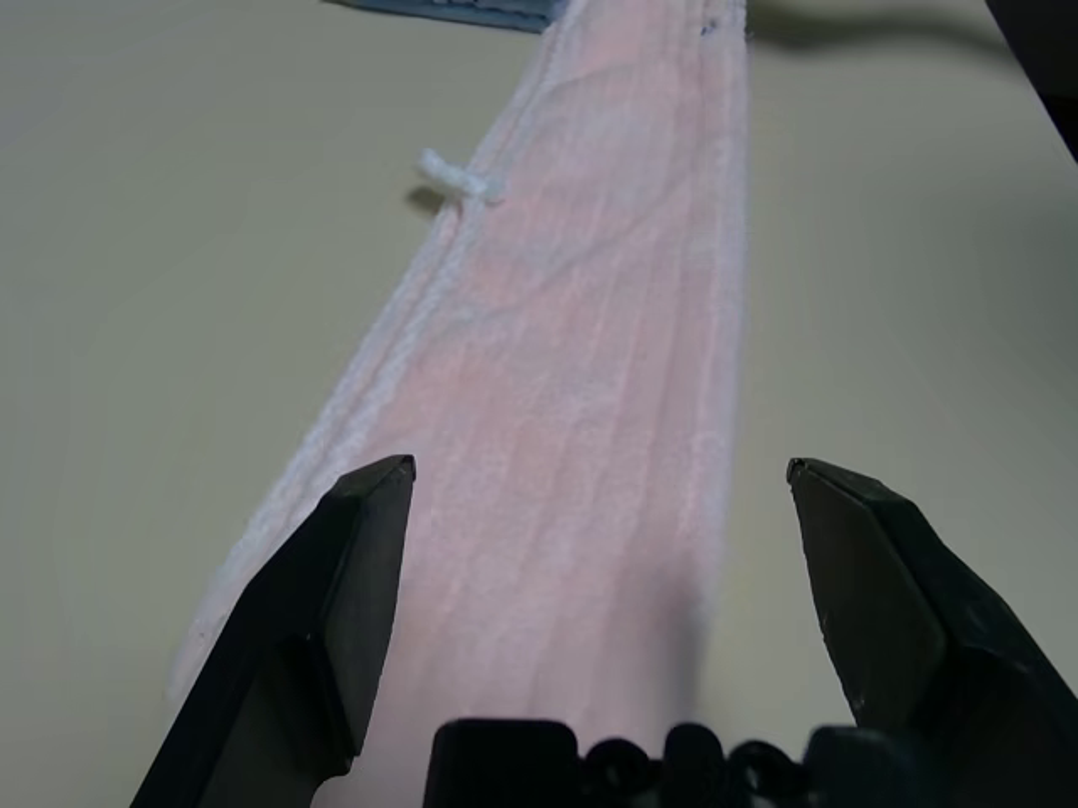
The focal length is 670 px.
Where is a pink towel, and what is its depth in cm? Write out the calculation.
Position in the image: (548, 357)
Opposite edges: (384, 313), (721, 517)
Size in the image = √((721 − 384)² + (517 − 313)²) = 394 px
Physical size ≈ 14.0 cm
Depth = focal length × physical size ÷ size in the image = 670 × 14.0 ÷ 394 = 23.8 cm
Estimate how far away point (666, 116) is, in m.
0.354
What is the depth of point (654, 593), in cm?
18.4
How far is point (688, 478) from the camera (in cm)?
20.7
